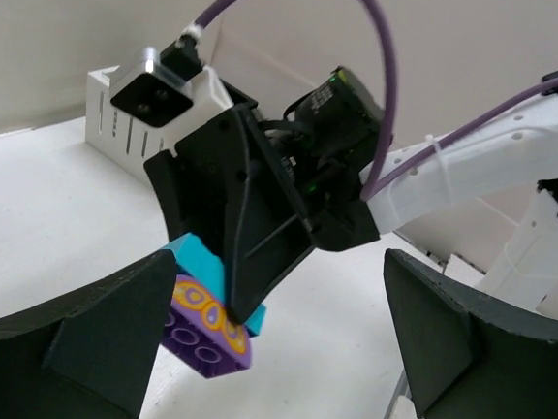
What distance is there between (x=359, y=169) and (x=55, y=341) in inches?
10.92

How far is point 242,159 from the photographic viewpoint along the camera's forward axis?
222 mm

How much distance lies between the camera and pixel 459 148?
0.312 m

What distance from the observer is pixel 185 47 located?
24.1 cm

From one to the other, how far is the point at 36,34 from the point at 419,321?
2.290 feet

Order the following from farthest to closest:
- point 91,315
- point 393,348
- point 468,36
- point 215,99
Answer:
point 468,36 > point 393,348 > point 215,99 > point 91,315

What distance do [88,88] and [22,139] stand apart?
13.7 cm

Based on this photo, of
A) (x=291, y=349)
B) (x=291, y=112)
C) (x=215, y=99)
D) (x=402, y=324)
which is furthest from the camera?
(x=291, y=349)

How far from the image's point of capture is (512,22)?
2.004 feet

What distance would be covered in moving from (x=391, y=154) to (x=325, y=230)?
94 millimetres

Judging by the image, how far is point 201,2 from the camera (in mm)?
815

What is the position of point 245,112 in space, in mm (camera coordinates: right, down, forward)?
(-20, -60, 234)

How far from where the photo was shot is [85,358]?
0.286 ft

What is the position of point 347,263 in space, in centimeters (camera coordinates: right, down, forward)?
(12.3, 9.7, 67.8)

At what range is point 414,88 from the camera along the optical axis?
0.730 metres

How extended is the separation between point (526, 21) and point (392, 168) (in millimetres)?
484

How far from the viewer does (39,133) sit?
637 millimetres

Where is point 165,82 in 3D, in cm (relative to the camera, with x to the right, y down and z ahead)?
(-7.1, -7.9, 24.1)

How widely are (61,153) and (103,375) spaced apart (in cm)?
62.5

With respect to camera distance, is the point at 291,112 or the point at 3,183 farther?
the point at 3,183

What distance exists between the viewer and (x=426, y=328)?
100 millimetres

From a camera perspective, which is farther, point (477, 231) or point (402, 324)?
point (477, 231)

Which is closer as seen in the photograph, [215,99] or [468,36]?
[215,99]
